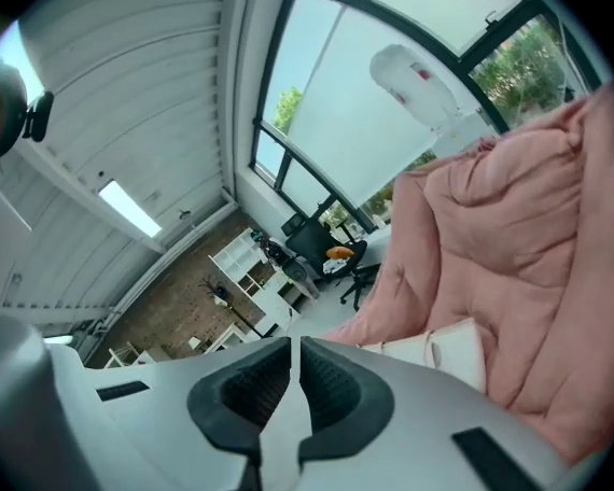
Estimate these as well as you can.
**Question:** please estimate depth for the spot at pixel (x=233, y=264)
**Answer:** approximately 3061 mm

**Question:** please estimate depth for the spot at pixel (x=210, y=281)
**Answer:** approximately 2995 mm

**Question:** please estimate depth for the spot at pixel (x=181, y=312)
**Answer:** approximately 2615 mm

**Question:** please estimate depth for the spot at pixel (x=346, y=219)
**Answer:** approximately 1775 mm

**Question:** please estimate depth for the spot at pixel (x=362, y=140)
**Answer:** approximately 1472 mm

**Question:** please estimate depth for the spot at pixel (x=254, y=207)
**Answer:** approximately 3242 mm

